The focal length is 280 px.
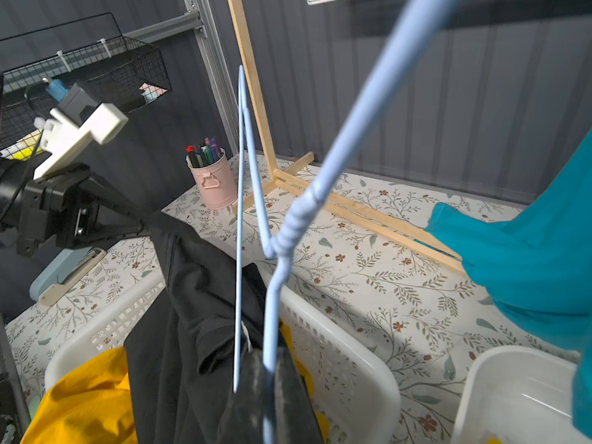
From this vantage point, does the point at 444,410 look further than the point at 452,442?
Yes

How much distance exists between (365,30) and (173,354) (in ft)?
1.916

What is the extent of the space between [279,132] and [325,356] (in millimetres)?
641

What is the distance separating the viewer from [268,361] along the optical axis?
8.6cm

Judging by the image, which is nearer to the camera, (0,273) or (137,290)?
(137,290)

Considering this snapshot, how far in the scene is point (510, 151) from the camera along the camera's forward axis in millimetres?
521

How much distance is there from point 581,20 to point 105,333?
737 millimetres

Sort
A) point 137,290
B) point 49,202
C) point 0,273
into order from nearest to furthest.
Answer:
1. point 49,202
2. point 137,290
3. point 0,273

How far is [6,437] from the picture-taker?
367 mm

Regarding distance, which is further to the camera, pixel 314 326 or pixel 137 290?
pixel 137 290

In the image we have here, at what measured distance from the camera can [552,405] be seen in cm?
30.0

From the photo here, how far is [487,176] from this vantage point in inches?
22.39

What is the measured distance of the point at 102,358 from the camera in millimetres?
324

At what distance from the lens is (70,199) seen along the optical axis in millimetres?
241

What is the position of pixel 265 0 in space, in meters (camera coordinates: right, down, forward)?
(-0.070, -0.464, 0.608)

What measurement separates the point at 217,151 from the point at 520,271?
1.866 ft

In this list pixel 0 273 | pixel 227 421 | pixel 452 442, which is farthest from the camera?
pixel 0 273

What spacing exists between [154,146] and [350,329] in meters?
0.645

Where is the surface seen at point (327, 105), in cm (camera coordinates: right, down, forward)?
(7.3, -26.3, 67.9)

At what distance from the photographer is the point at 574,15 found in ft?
1.261

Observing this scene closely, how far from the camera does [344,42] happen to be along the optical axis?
1.860ft

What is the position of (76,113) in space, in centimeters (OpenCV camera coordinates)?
(-19.5, -9.0, 23.2)

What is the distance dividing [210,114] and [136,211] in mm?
638
